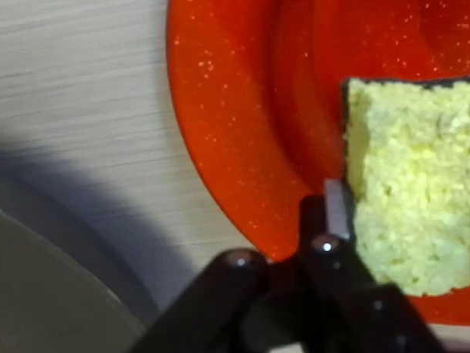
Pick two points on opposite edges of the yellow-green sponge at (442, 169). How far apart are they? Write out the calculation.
Actual size ≈ 6.1 cm
Endpoints: (438, 82), (448, 292)
Apparent size = √((448 - 438)² + (292 - 82)²) = 210 px
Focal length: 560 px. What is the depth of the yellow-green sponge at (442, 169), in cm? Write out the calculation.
Distance = focal length × actual size / apparent size = 560 × 6.1 / 210 = 16.3 cm
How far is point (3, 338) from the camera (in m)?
0.327
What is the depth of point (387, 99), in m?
0.144
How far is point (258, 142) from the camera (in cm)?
23.6
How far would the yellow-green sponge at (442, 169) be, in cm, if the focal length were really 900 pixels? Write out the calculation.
Distance = focal length × actual size / apparent size = 900 × 6.1 / 210 = 26.1 cm
